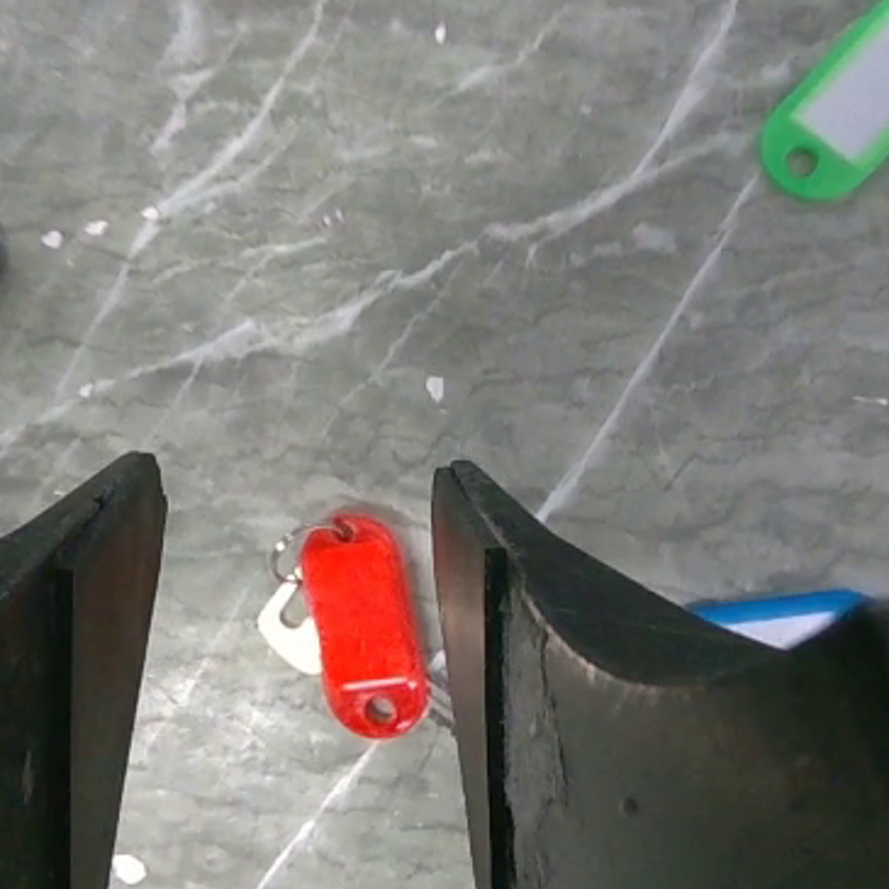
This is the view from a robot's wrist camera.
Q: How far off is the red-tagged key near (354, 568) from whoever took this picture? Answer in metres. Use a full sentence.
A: From the viewpoint of this photo, the red-tagged key near (354, 568) is 0.203 metres away.
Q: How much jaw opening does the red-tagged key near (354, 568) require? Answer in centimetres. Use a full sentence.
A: To fit around the red-tagged key near (354, 568), the fingers should spread 2.0 centimetres.
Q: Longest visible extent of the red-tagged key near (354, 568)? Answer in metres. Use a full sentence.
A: The true length of the red-tagged key near (354, 568), not its pixel size, is 0.049 metres.
